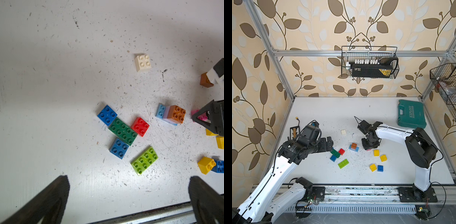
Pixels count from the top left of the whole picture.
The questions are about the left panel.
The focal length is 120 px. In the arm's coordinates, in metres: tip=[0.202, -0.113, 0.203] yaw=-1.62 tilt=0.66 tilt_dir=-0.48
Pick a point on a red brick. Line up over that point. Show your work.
Red brick: at (139, 127)
Going straight down, the gripper lands at: (101, 147)
Gap right in the image ≈ 0.082 m
Gap up in the image ≈ 0.041 m
Image right, in the arm's axes = (cos(yaw), sin(yaw)) = (cos(-1.62), sin(-1.62)) = (-0.049, -0.999)
Image up, in the arm's axes = (-sin(yaw), cos(yaw)) = (0.999, -0.049)
Move = gap right × image right + gap up × image up = 0.082 × (-0.049, -0.999) + 0.041 × (0.999, -0.049) = (0.037, -0.084) m
New position = tip + move = (0.202, -0.113) + (0.037, -0.084) = (0.239, -0.197) m
Length of the move = √(0.037² + (-0.084)²) = 0.092 m
Lined up already (within 0.02 m)? 0.092 ≥ 0.02, so no
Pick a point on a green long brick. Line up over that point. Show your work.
Green long brick: at (123, 132)
Going straight down, the gripper lands at: (101, 147)
Gap right in the image ≈ 0.046 m
Gap up in the image ≈ 0.030 m
Image right, in the arm's axes = (cos(yaw), sin(yaw)) = (cos(-1.62), sin(-1.62)) = (-0.049, -0.999)
Image up, in the arm's axes = (-sin(yaw), cos(yaw)) = (0.999, -0.049)
Move = gap right × image right + gap up × image up = 0.046 × (-0.049, -0.999) + 0.030 × (0.999, -0.049) = (0.028, -0.047) m
New position = tip + move = (0.202, -0.113) + (0.028, -0.047) = (0.230, -0.160) m
Length of the move = √(0.028² + (-0.047)²) = 0.055 m
Lined up already (within 0.02 m)? 0.055 ≥ 0.02, so no
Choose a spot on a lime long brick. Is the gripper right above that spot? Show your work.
Lime long brick: at (144, 159)
Going straight down, the gripper lands at: (101, 147)
Gap right in the image ≈ 0.098 m
Gap up in the image ≈ -0.030 m
Image right, in the arm's axes = (cos(yaw), sin(yaw)) = (cos(-1.62), sin(-1.62)) = (-0.049, -0.999)
Image up, in the arm's axes = (-sin(yaw), cos(yaw)) = (0.999, -0.049)
Move = gap right × image right + gap up × image up = 0.098 × (-0.049, -0.999) + (-0.030) × (0.999, -0.049) = (-0.035, -0.096) m
New position = tip + move = (0.202, -0.113) + (-0.035, -0.096) = (0.167, -0.209) m
Length of the move = √((-0.035)² + (-0.096)²) = 0.102 m
Lined up (within 0.02 m)? 0.102 ≥ 0.02, so no
